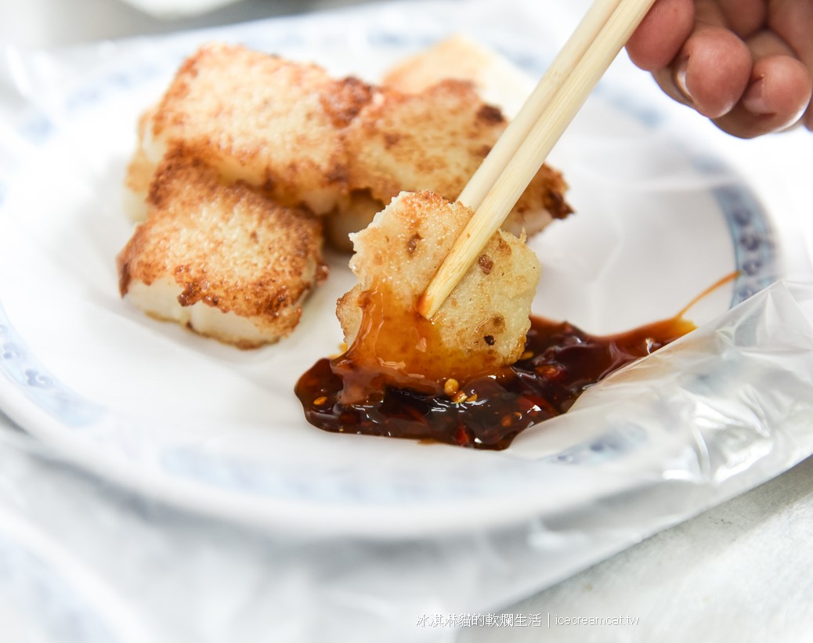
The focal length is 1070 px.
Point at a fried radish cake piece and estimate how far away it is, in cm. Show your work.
Location: (432, 156)
Opposite edges: (345, 139), (561, 178)
Size in the image = √((561 - 345)² + (178 - 139)²) = 219 px
Real size ≈ 5.1 cm
Distance from the camera = focal length · real size / size in the image = 1070 · 5.1 / 219 = 24.9 cm
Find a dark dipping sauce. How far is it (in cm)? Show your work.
Location: (487, 394)
Opposite edges: (312, 424), (691, 329)
Size in the image = √((691 - 312)² + (424 - 329)²) = 391 px
Real size ≈ 8.0 cm
Distance from the camera = focal length · real size / size in the image = 1070 · 8.0 / 391 = 21.9 cm
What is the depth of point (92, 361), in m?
0.22
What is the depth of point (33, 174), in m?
0.25
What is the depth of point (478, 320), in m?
0.21
